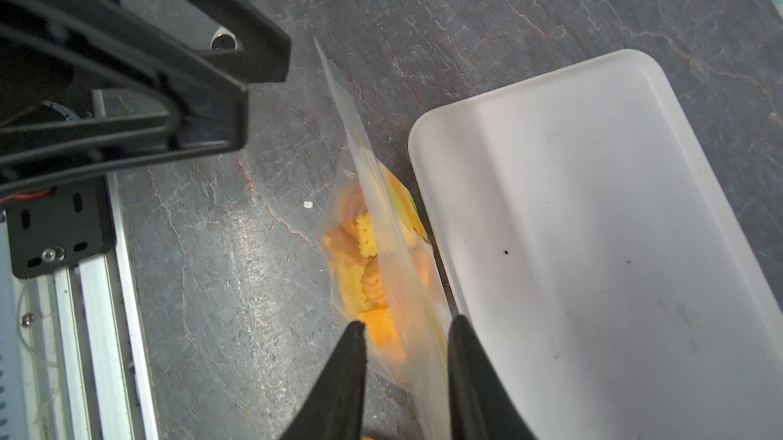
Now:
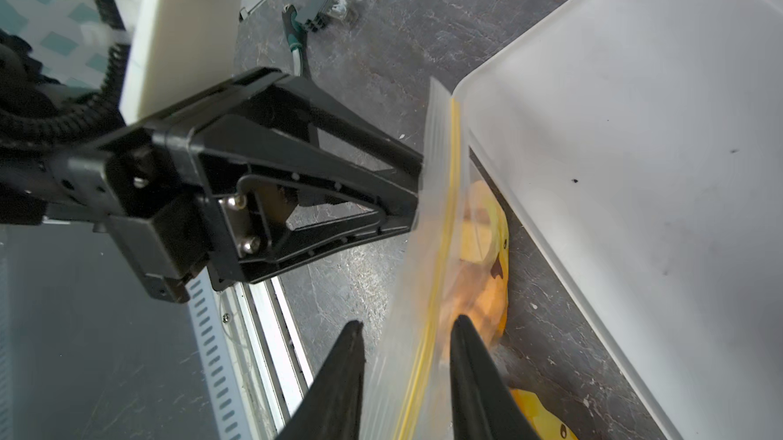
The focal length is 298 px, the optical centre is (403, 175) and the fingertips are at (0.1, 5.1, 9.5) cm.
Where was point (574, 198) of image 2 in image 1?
[500, 268]
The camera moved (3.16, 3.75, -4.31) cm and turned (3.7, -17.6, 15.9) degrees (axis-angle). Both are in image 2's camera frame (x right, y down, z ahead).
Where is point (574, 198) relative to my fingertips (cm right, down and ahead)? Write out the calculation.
Match in image 1: (500, 268)
Lens distortion: small
Without the rotation = (500, 268) rotated by (-3.7, 17.6, -15.9) degrees = (651, 258)
Disparity in x = 651 − 574 = 77 px
Pixels from centre = 651 − 403 = 248 px
Depth = (focal length × move right − pixels from centre × move ahead) ÷ disparity = (298 × 3.16 − 248 × (-4.31)) ÷ 77 = (941.68 − (-1068.88)) ÷ 77 = 2010.56 ÷ 77 = 26.1 cm
Right of the camera = (x − centre x) × depth ÷ focal length = (574 − 403) × 26.1 ÷ 298 = 15.0 cm
Down from the camera = (y − centre y) × depth ÷ focal length = (198 − 175) × 26.1 ÷ 298 = 2.0 cm
From the fingertips = (right, down, depth) − fingertips = (15.0, 2.0, 26.1) − (0.1, 5.1, 9.5) = (14.9, -3.1, 16.6) cm
Would the fingertips close on that exact spot? no
